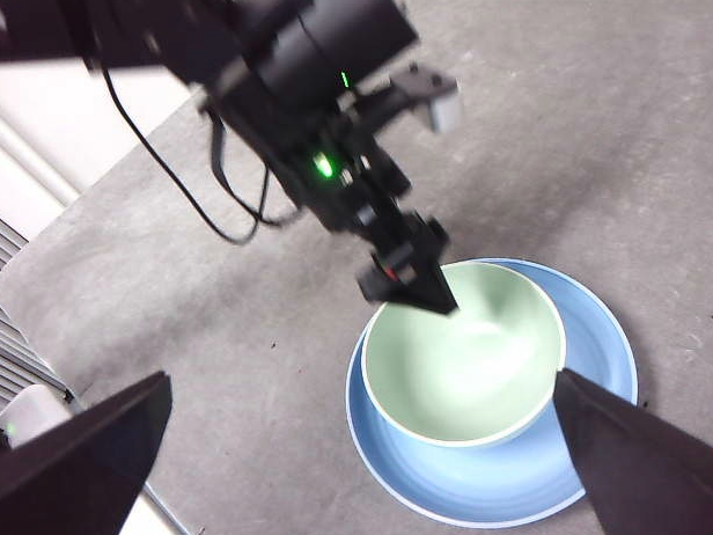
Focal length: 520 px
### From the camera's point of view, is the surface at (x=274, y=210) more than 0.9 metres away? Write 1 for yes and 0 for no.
0

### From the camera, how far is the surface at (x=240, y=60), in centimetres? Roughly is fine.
around 25 centimetres

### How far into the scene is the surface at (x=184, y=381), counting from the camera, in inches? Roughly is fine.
around 19 inches

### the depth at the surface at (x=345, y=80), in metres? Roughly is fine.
around 0.25 metres

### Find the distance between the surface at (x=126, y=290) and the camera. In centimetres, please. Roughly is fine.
around 60 centimetres

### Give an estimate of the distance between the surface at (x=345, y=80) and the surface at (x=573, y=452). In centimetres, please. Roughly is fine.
around 20 centimetres

